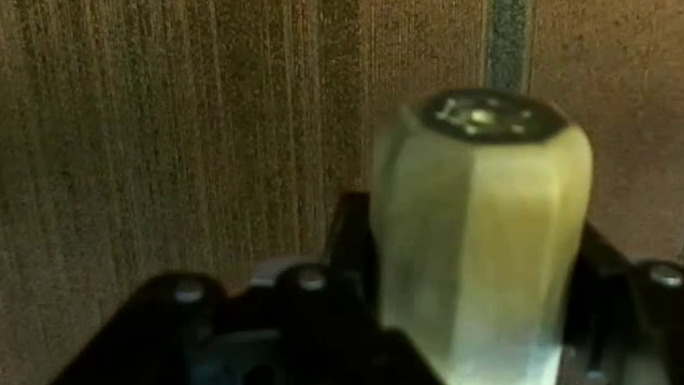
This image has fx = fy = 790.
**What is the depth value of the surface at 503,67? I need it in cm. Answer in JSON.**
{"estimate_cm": 100.8}

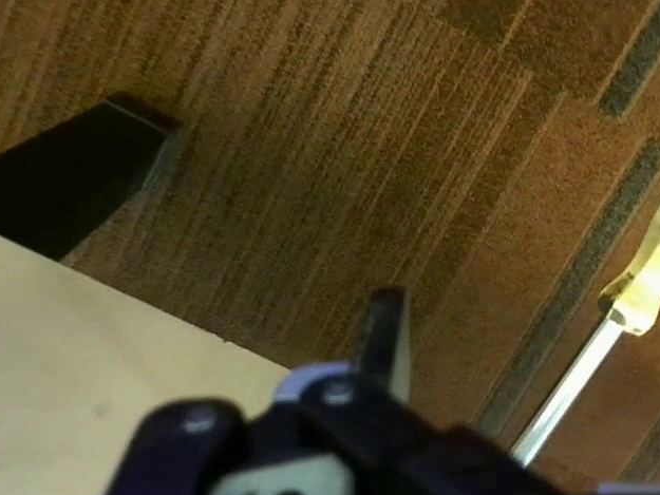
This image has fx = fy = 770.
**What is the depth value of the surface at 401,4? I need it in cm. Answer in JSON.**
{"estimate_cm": 114.2}

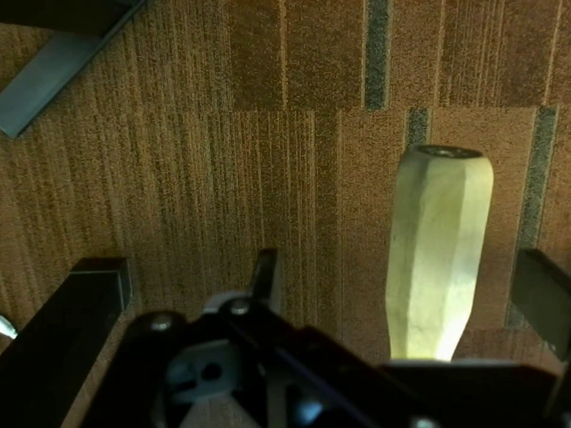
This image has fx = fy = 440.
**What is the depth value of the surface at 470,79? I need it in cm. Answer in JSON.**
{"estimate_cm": 93.7}

